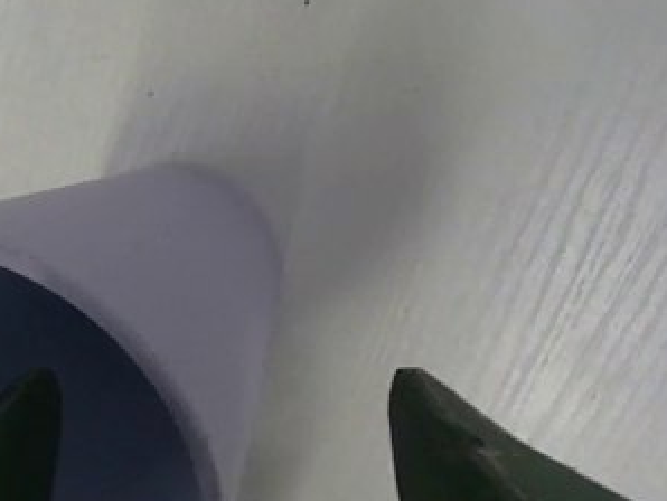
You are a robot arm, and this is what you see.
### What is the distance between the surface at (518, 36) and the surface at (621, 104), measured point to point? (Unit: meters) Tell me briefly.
The distance is about 0.031m.

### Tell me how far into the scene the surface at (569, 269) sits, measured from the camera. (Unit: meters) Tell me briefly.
0.239m, roughly.

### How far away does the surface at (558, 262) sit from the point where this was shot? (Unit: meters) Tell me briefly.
I'd estimate 0.239m.

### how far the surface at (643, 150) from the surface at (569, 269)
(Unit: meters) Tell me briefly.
approx 0.035m

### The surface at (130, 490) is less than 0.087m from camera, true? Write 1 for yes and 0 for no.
0

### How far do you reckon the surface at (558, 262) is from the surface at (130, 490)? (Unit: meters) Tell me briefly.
Close to 0.125m.

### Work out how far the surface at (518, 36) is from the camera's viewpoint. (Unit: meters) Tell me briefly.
0.225m or so.

